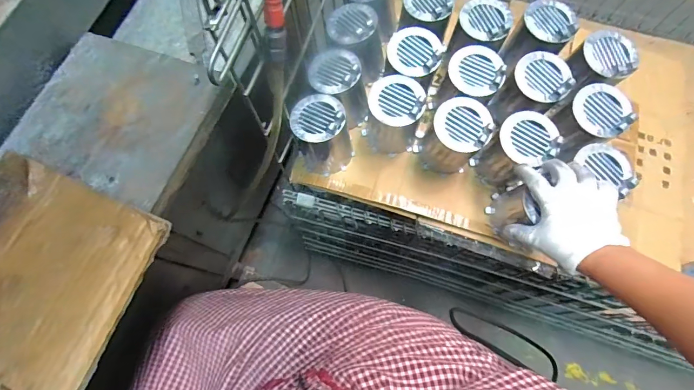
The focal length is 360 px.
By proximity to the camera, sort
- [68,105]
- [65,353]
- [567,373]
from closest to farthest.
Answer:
[65,353]
[68,105]
[567,373]

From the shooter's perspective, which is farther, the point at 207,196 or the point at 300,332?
the point at 207,196

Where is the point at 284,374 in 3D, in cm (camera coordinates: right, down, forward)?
(-7.0, 19.9, 40.4)

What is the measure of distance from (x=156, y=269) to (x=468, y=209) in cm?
57.7

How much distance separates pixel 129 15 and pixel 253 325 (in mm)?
463

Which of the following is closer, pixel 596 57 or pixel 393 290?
pixel 596 57

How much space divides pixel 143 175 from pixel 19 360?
7.51 inches

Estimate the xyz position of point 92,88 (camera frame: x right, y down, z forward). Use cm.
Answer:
(-28.9, -12.1, 41.4)

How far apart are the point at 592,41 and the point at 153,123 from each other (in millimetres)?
643

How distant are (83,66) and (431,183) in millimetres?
520

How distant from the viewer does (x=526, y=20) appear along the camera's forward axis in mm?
596

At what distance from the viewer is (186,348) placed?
49.0 centimetres

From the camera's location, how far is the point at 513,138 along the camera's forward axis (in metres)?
0.55

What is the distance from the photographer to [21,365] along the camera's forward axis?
0.32 m

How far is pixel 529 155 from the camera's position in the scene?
0.54m

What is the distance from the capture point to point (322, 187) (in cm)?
64.7

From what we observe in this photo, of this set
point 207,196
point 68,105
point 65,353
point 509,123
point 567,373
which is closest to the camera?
point 65,353

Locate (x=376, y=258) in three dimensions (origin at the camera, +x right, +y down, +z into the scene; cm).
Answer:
(7.9, 17.1, 98.1)

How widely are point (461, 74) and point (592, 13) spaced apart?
3.207 feet

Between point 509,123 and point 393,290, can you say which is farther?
point 393,290

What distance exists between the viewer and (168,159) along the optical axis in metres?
0.38

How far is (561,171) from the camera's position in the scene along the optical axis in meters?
0.48

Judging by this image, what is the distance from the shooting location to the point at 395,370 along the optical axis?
1.101 ft
